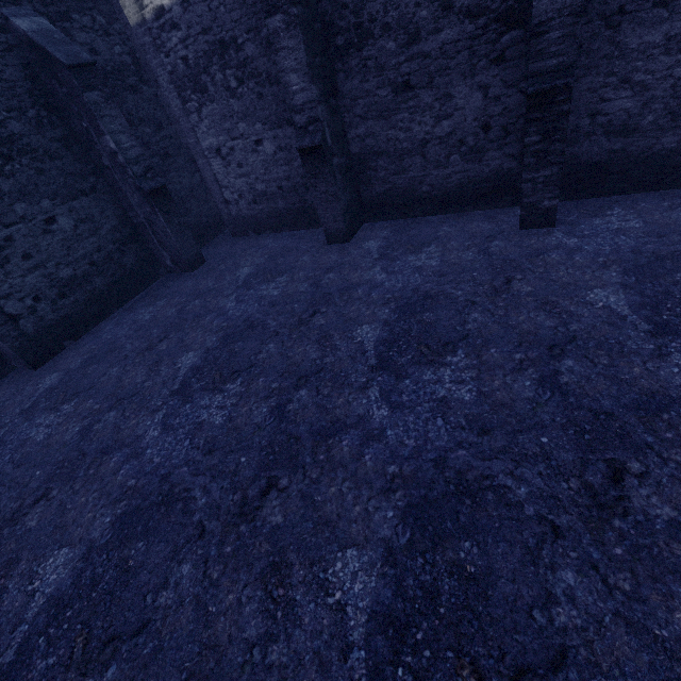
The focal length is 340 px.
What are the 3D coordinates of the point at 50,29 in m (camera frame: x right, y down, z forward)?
(-6.03, -6.47, 7.08)

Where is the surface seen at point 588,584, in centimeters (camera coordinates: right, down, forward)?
(180, 177, 247)

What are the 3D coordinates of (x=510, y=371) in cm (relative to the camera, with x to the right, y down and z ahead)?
(205, 38, 411)

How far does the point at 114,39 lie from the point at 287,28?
5706 millimetres

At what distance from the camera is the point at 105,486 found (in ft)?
14.4

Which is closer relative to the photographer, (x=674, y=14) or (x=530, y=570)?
(x=530, y=570)

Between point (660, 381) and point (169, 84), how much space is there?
11469mm

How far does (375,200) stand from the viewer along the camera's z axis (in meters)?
8.59

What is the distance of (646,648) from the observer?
217 cm

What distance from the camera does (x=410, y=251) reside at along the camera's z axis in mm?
7176

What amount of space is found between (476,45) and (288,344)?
6.23 m

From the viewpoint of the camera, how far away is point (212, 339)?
6.53m

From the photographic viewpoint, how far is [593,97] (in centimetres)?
591

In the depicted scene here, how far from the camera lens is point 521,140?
6.69 m

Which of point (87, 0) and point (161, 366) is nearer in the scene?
point (161, 366)

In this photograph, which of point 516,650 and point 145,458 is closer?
point 516,650

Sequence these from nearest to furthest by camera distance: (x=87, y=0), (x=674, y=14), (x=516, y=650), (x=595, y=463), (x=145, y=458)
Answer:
(x=516, y=650) < (x=595, y=463) < (x=145, y=458) < (x=674, y=14) < (x=87, y=0)

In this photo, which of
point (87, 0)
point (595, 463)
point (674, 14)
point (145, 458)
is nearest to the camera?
point (595, 463)

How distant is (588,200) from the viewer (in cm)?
684

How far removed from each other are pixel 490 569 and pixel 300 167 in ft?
29.5

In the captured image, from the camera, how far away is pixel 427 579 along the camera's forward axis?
2750mm

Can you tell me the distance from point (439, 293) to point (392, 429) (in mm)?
2791

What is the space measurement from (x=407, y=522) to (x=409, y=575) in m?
0.41
